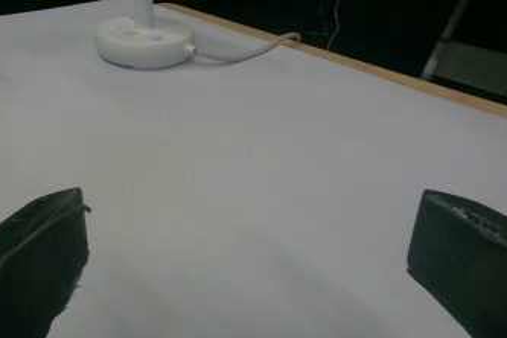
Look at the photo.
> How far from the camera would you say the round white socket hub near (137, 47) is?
352 millimetres
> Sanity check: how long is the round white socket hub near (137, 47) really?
107 millimetres
